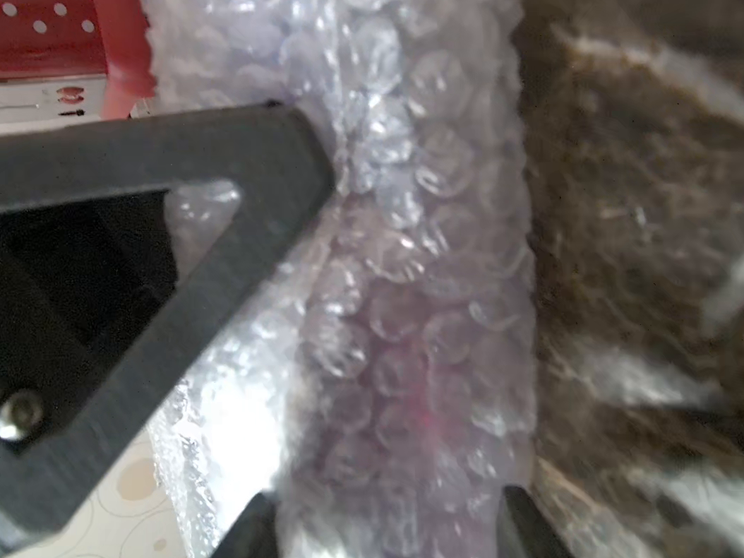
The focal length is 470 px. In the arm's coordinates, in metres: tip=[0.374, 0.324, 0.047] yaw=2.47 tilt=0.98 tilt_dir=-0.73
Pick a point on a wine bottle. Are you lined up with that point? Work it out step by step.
Wine bottle: at (404, 396)
Where the gripper would land if lowered vertically: (391, 515)
Error right in the picture ≈ 0.002 m
Error up in the picture ≈ 0.028 m
Picture right, in the arm's axes = (cos(yaw), sin(yaw)) = (cos(2.47), sin(2.47)) = (-0.783, 0.622)
Picture up, in the arm's axes = (-sin(yaw), cos(yaw)) = (-0.622, -0.783)
Move = error right × picture right + error up × picture up = 0.002 × (-0.783, 0.622) + 0.028 × (-0.622, -0.783) = (-0.019, -0.021) m
Target = tip + move = (0.374, 0.324) + (-0.019, -0.021) = (0.355, 0.303) m
Length of the move = √((-0.019)² + (-0.021)²) = 0.028 m
Lined up (within 0.02 m)? 0.028 ≥ 0.02, so no
